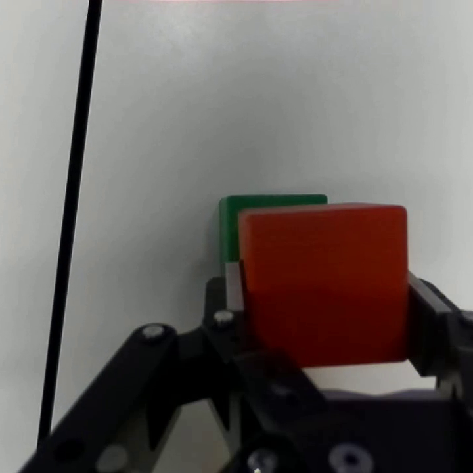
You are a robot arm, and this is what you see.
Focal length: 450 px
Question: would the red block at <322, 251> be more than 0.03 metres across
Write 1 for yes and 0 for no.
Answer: 1

